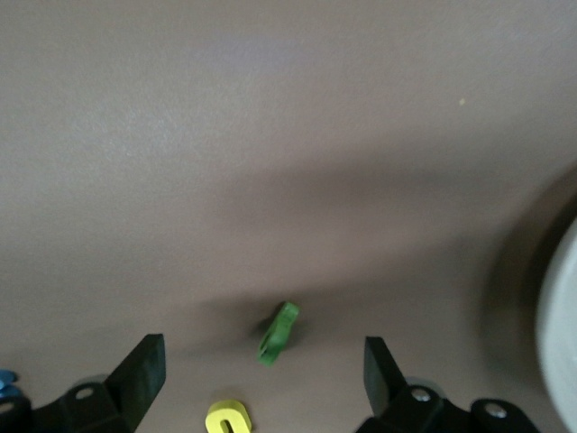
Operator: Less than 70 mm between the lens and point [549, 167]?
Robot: No
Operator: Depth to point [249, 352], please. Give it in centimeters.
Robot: 20 cm
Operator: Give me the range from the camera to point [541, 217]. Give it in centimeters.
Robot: 18 cm
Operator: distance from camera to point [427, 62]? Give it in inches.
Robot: 7 in
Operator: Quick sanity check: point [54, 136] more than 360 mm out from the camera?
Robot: No
